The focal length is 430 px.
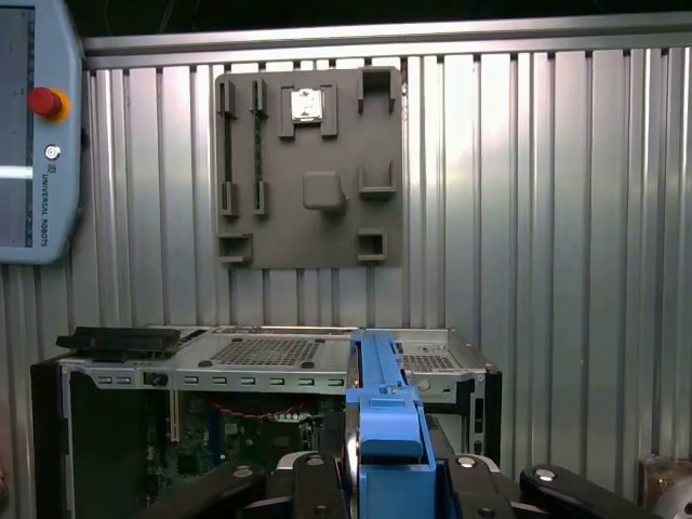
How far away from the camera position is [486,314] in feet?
1.555

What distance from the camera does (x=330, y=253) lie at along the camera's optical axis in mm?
477

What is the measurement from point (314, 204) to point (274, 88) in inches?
7.89

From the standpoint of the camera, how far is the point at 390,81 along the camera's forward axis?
433 millimetres

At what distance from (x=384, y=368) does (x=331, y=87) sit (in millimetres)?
360

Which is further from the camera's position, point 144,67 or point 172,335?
point 144,67

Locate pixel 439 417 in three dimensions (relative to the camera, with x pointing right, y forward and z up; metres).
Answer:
(0.071, 0.324, -0.116)

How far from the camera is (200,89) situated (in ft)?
1.576

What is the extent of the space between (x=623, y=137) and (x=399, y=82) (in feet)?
0.818

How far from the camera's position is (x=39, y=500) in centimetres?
33.3

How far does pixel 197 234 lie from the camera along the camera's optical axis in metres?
0.491

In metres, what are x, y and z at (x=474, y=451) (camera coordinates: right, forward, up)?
(0.095, 0.315, -0.138)

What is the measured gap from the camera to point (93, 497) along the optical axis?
37.3 centimetres

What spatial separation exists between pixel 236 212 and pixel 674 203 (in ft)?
1.559

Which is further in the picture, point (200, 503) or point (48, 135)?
point (48, 135)

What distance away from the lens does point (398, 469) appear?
0.375 feet

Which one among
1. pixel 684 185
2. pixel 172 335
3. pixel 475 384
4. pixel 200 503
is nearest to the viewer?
pixel 200 503

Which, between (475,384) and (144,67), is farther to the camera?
(144,67)

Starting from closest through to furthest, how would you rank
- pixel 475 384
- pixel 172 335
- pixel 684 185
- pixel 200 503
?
pixel 200 503, pixel 475 384, pixel 172 335, pixel 684 185

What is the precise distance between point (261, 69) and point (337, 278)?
0.828 ft

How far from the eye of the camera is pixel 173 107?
483 millimetres

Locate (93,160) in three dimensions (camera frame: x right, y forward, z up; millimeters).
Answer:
(-293, 493, 121)

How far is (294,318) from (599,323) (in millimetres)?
338
